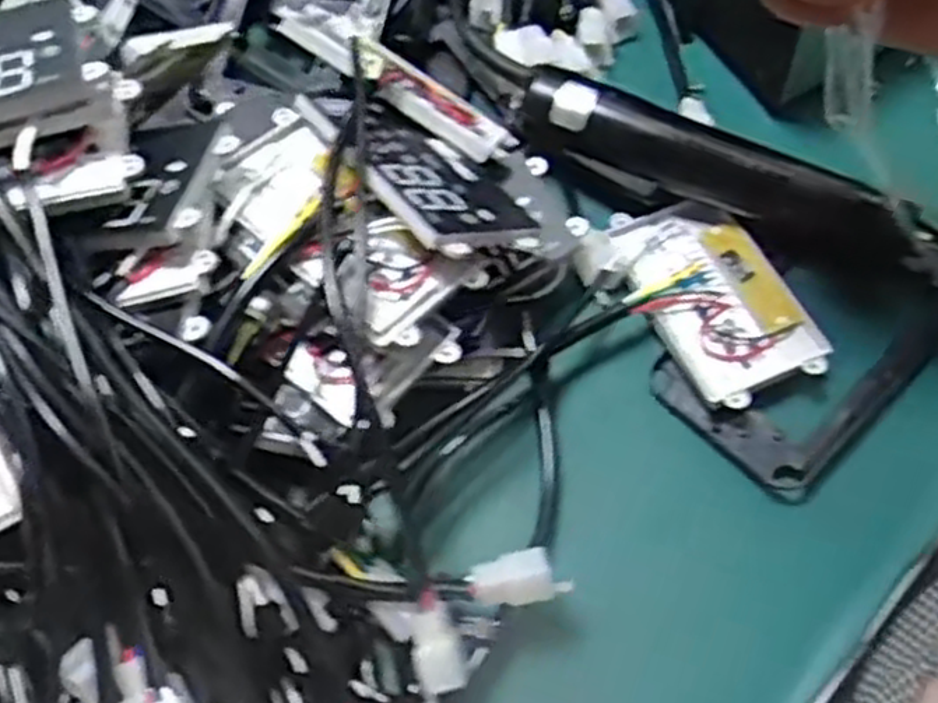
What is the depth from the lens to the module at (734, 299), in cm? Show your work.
Edge pixels: (661, 212), (777, 385)
Actual span across the view ≈ 9.8 cm
Span in the image = √((777 − 661)² + (385 − 212)²) = 208 px
Focal length ≈ 970 px
Depth = focal length × actual span / span in the image = 970 × 9.8 / 208 = 45.7 cm
